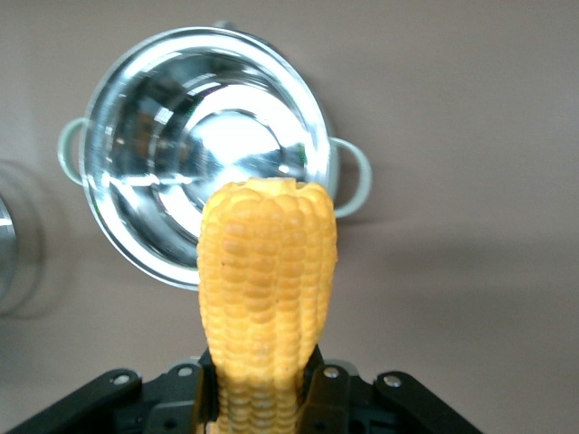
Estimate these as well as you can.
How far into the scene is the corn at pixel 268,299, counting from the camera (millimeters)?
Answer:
104 millimetres
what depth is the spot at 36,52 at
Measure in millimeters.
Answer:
488 millimetres
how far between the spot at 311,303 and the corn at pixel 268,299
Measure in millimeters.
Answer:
14 millimetres
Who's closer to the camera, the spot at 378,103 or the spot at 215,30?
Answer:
the spot at 215,30
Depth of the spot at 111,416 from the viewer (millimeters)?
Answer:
100 millimetres
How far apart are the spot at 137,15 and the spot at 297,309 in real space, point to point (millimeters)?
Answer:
503 millimetres
